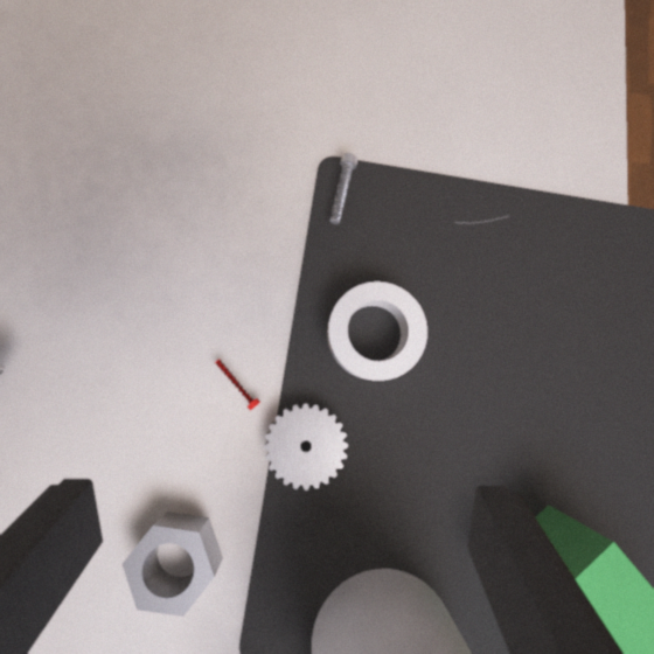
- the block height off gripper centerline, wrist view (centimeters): down by 8.1
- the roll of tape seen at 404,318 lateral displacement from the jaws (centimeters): right by 5.0
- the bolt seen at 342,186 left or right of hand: right
